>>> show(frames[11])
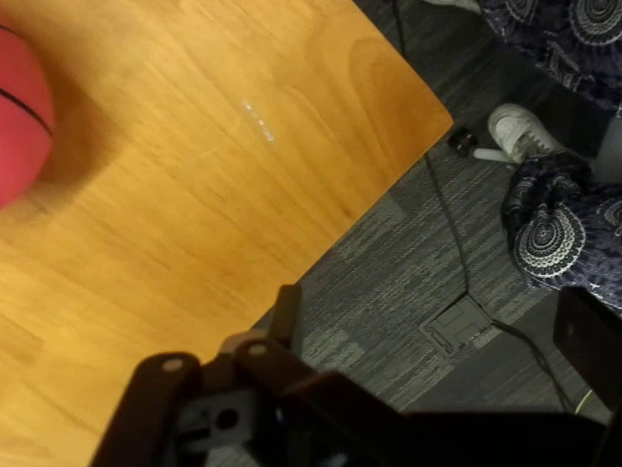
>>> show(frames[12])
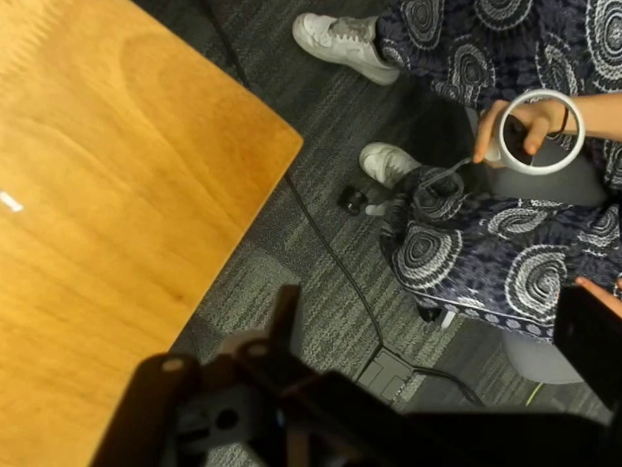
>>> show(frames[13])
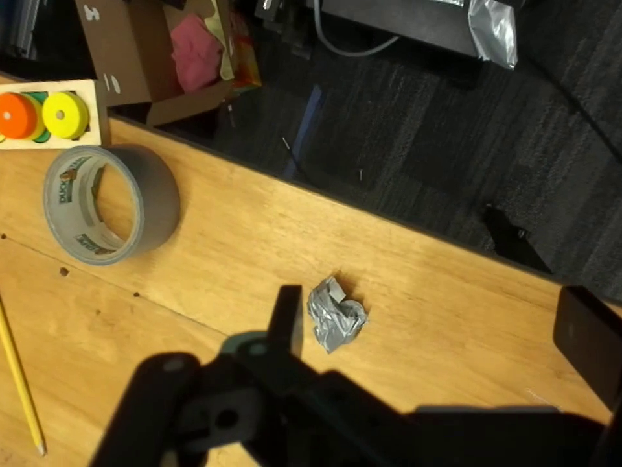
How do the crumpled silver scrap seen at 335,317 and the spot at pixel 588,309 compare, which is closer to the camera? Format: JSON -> {"result": "spot at pixel 588,309"}
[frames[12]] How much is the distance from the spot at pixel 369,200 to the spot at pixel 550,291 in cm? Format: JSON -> {"result_cm": 58.7}
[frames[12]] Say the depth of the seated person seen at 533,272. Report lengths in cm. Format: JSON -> {"result_cm": 67.8}
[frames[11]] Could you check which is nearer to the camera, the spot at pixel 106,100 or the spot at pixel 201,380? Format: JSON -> {"result": "spot at pixel 201,380"}
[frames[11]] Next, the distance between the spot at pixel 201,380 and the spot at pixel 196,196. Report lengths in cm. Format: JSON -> {"result_cm": 20.9}
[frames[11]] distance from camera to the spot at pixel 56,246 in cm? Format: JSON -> {"result_cm": 31.3}
